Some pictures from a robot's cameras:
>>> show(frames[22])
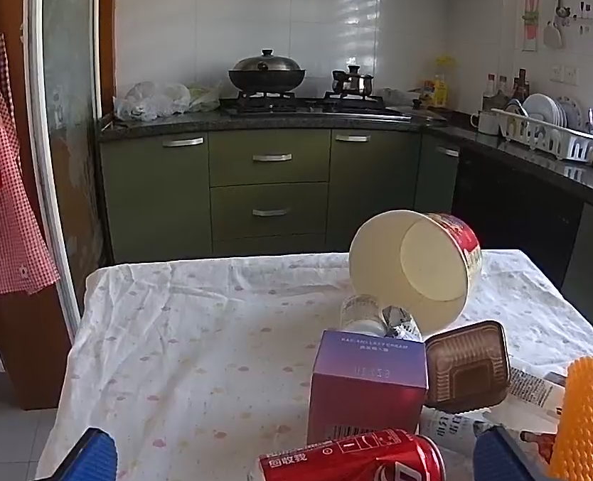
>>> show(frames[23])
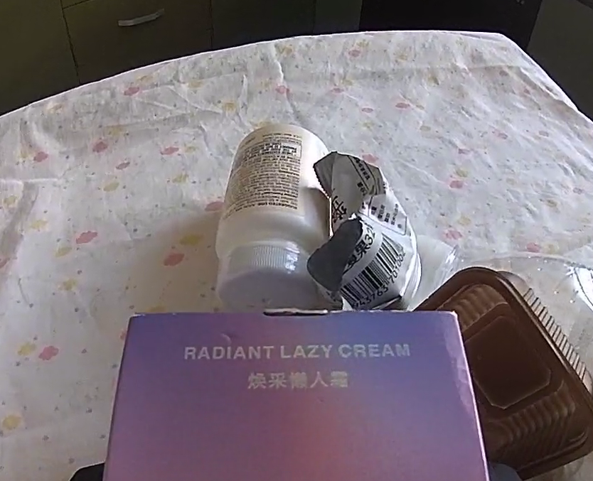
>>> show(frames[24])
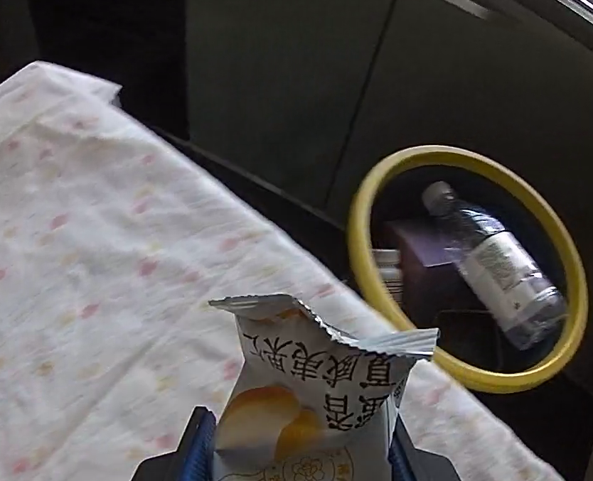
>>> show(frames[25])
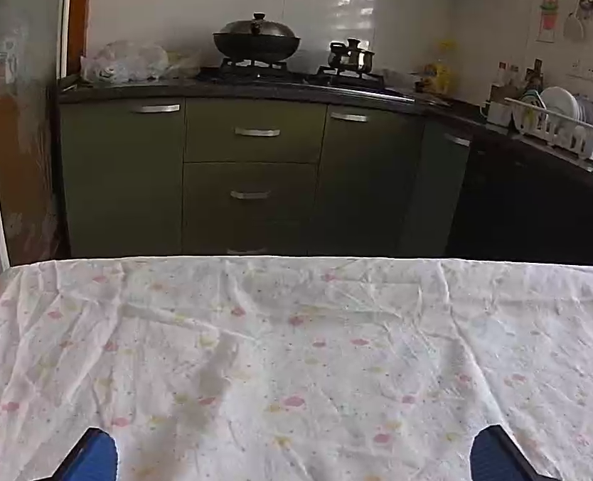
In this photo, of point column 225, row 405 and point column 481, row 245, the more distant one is point column 481, row 245.
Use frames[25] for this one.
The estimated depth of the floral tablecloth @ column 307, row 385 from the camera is 9.8 inches.
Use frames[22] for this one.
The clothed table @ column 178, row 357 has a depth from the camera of 15.9 inches.
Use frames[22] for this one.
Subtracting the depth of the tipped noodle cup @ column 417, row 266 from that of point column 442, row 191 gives 48.5 inches.
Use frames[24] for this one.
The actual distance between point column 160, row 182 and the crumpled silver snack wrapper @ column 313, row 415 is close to 8.4 inches.
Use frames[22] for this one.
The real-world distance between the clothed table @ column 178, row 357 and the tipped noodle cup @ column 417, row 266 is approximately 10.0 inches.
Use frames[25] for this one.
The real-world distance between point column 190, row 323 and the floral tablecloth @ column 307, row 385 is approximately 3.5 inches.
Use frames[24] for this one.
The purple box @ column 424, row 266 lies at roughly 15.3 inches from the camera.
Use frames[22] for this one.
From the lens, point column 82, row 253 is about 49.7 inches away.
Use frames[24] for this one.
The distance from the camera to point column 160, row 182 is 10.7 inches.
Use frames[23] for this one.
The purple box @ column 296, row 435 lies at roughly 3.1 inches from the camera.
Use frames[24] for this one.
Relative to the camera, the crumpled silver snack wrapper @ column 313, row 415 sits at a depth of 3.7 inches.
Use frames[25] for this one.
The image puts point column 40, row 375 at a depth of 8.7 inches.
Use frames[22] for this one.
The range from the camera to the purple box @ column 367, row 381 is 10.7 inches.
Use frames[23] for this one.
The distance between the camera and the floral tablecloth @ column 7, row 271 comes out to 7.7 inches.
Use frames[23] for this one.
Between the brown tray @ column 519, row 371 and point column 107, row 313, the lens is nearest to the brown tray @ column 519, row 371.
